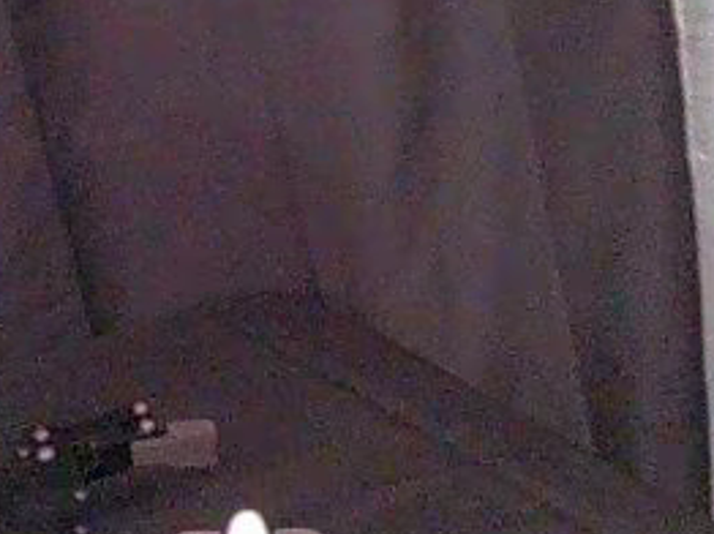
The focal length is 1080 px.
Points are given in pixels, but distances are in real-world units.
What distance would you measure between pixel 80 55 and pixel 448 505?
0.42 metres

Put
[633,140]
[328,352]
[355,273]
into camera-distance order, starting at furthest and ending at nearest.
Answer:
1. [355,273]
2. [633,140]
3. [328,352]

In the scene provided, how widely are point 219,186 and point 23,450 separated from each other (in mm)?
471

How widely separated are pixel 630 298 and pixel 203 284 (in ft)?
1.12

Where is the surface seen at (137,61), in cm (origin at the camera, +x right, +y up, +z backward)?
(-16.8, 15.8, -80.2)

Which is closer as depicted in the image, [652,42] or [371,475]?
[371,475]

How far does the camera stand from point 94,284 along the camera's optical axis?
0.85 meters

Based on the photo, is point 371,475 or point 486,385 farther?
point 486,385

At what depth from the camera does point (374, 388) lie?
2.383ft

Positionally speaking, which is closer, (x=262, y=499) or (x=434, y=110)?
(x=262, y=499)

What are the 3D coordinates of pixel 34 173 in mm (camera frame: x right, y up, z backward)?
(-246, 71, -795)

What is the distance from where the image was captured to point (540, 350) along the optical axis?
949 mm

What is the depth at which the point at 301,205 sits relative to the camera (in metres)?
0.89

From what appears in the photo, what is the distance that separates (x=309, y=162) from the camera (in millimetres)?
877

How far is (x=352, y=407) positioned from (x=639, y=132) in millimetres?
325

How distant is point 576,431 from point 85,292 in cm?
43.0

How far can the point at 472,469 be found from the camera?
62.2cm

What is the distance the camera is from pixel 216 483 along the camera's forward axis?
2.085ft

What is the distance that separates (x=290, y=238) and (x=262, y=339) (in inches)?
4.45

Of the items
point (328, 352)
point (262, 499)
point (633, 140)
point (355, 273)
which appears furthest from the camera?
point (355, 273)

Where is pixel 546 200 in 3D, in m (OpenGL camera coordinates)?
(0.150, 0.056, -0.906)

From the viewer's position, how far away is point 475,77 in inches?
34.20

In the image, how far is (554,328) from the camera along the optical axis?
94.0 centimetres
